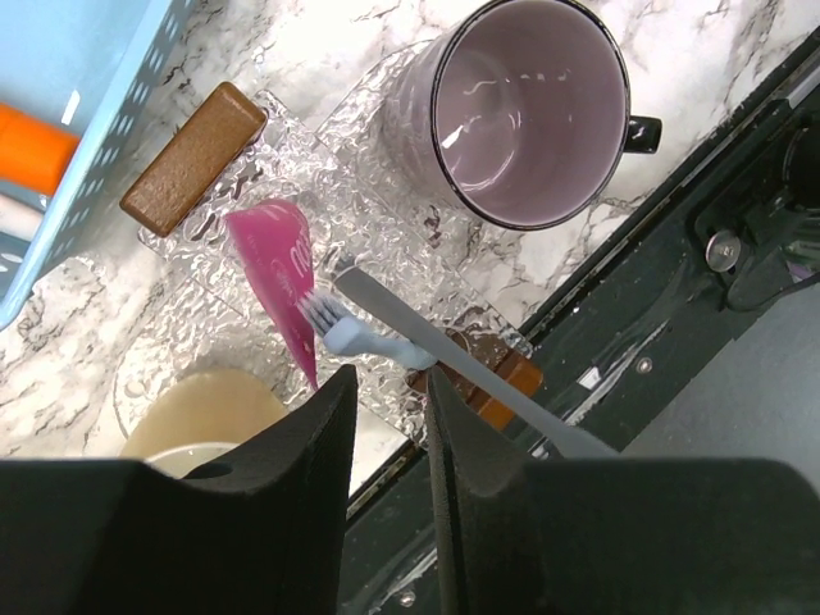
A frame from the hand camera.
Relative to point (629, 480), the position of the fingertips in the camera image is higher.
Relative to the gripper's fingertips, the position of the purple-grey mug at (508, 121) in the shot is higher.
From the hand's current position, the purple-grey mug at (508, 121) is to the right.
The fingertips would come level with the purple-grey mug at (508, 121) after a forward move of 0.18 meters.
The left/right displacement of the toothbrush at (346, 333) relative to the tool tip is 0.01 meters to the left.
